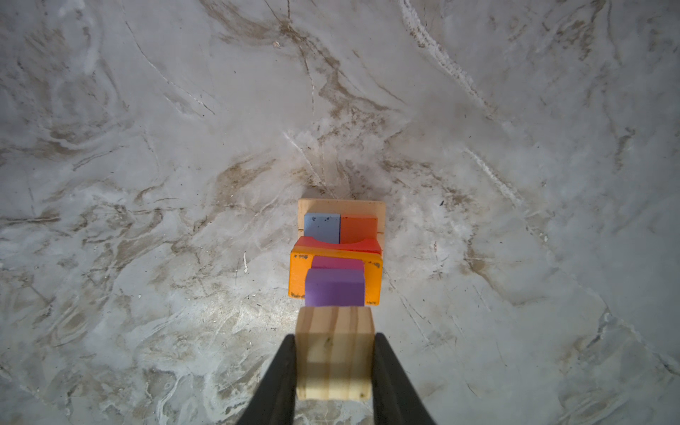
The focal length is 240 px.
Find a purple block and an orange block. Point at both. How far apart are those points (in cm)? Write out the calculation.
Purple block: at (334, 287), depth ≈ 11.7 cm
Orange block: at (357, 226), depth ≈ 18.9 cm
Offset in the image plane ≈ 3.0 cm
Depth offset = 18.9 - 11.7 = 7.2 cm
Straight-line distance = √(offset in the image plane² + depth offset²) = √(3.0² + 7.2²) = 7.8 cm
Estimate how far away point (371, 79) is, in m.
0.203
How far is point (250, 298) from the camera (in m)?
0.230
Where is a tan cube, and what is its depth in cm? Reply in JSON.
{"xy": [334, 331], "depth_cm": 8.7}
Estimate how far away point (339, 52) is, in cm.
20.2
